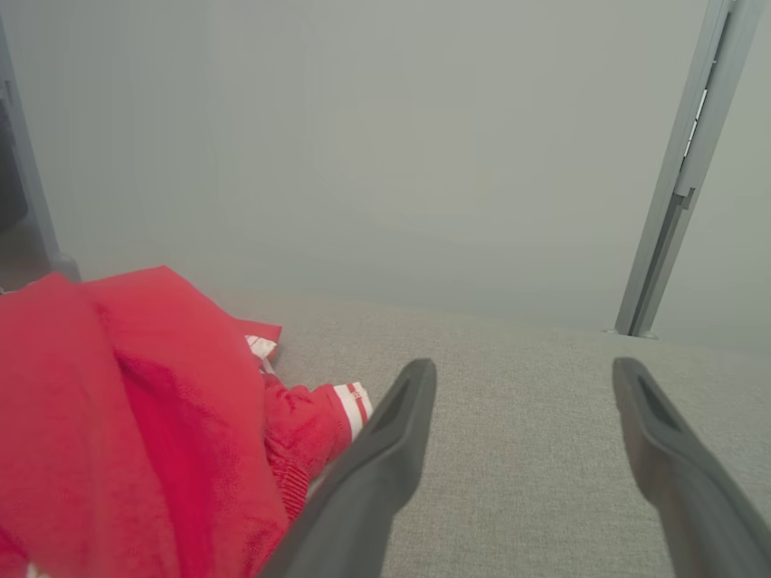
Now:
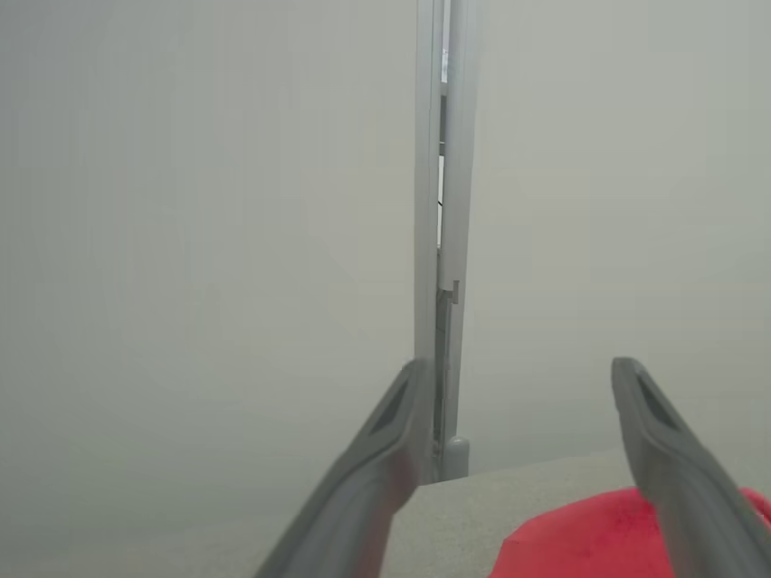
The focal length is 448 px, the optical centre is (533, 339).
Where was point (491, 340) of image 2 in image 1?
[706, 252]
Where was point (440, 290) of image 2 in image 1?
[675, 194]
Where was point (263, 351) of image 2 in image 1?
[528, 218]
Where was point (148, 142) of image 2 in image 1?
[492, 33]
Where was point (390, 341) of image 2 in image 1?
[622, 232]
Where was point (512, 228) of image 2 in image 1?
[755, 148]
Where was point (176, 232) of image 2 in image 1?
[494, 110]
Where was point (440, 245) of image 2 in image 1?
[686, 154]
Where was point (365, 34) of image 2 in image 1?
out of view
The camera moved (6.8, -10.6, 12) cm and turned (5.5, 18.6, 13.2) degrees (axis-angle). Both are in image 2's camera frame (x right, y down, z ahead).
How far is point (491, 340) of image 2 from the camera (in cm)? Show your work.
Same point in image 1: (706, 252)
Lens distortion: small
Without the rotation = (706, 252) rotated by (-5.5, -18.6, -13.2) degrees = (535, 282)
Disparity in y = 282 - 340 = -58 px
Pixels from centre = 282 - 339 = -57 px
Depth = (focal length * move down - pixels from centre * move ahead) / disparity = (448 * (-10.6) - (-57) * 12) / (-58) = (-4748.8 - (-684)) / (-58) = -4064.8 / (-58) = 70.1 cm
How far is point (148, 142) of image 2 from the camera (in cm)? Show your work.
Same point in image 1: (492, 33)
Lens distortion: too large to triangulate
Estimated depth ≈ 44.6 cm
